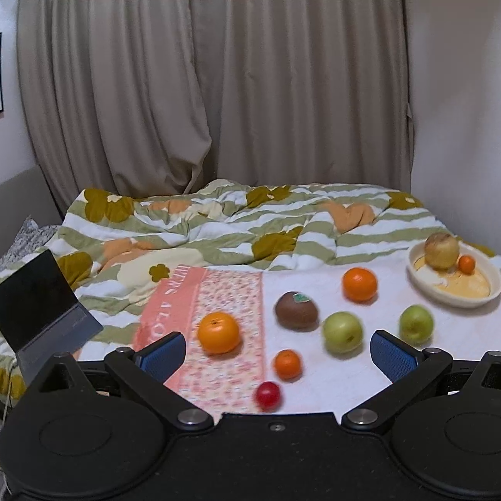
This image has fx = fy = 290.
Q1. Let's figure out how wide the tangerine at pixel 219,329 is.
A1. 56 mm

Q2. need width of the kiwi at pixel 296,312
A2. 61 mm

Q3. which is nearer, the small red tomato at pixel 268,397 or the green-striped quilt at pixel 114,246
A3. the small red tomato

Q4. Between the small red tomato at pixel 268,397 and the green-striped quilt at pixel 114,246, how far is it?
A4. 883 mm

